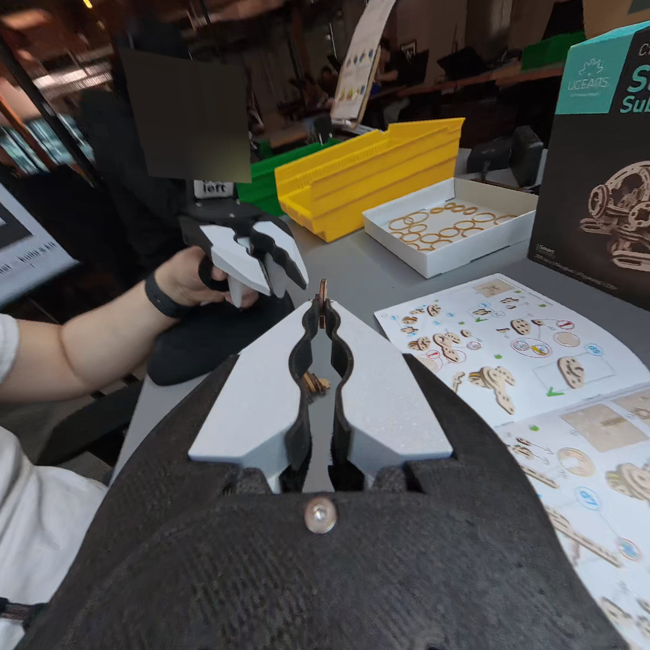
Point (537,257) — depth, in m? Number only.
0.289
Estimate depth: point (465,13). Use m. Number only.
4.975
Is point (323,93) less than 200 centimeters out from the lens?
no
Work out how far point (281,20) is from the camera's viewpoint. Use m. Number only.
4.591
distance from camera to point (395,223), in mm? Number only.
456
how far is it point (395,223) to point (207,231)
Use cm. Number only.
32.3
